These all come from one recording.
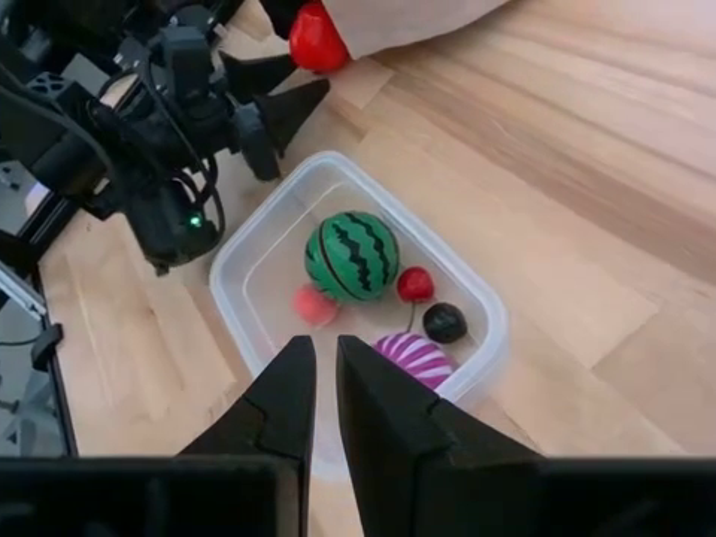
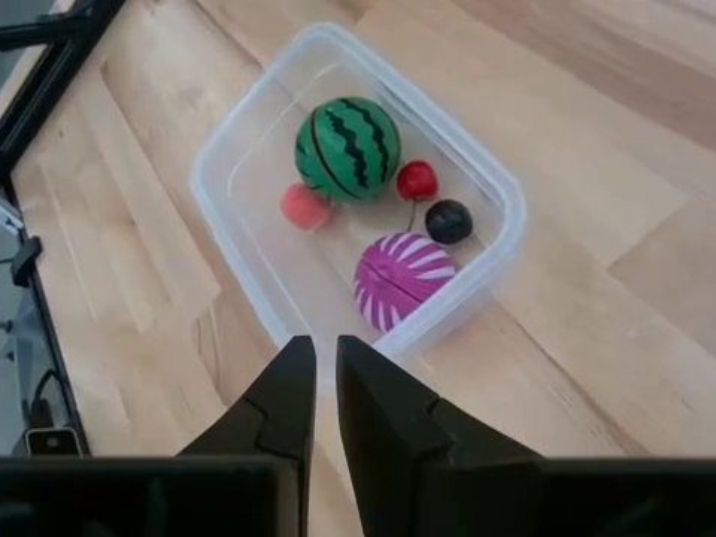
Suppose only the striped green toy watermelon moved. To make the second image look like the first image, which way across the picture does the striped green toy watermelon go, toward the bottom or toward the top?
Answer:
toward the bottom
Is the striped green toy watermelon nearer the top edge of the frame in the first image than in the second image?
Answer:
no
